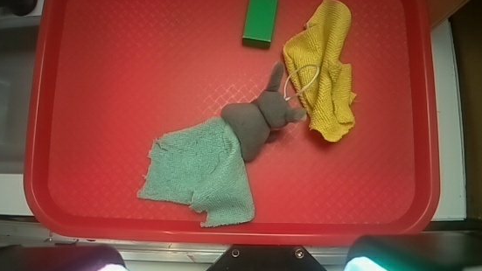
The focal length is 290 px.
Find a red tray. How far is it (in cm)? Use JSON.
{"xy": [122, 47], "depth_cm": 30.6}
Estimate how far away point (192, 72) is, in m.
0.30
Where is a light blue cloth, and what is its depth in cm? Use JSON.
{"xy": [204, 170], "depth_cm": 28.4}
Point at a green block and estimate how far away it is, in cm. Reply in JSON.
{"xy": [260, 16], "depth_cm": 29.1}
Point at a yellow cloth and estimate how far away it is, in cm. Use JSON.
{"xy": [323, 65], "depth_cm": 26.9}
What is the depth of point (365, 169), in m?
0.29
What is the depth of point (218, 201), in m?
0.27
